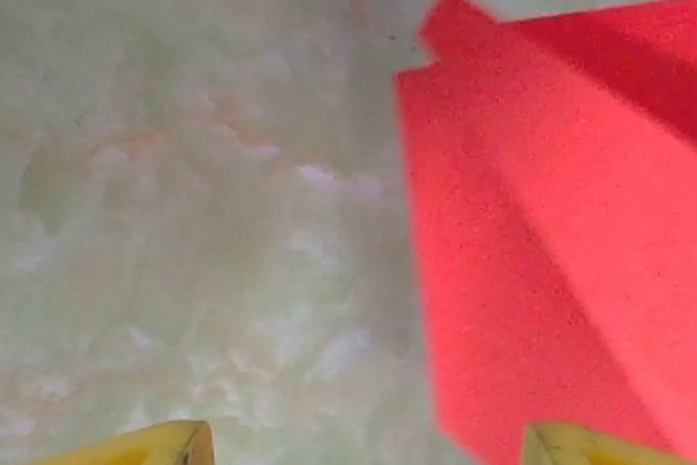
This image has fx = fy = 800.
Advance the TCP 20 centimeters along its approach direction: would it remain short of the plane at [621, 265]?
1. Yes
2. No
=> 2.
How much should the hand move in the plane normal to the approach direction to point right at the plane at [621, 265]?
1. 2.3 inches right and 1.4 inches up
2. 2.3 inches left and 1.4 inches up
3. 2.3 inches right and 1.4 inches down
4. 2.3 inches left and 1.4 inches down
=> 3.
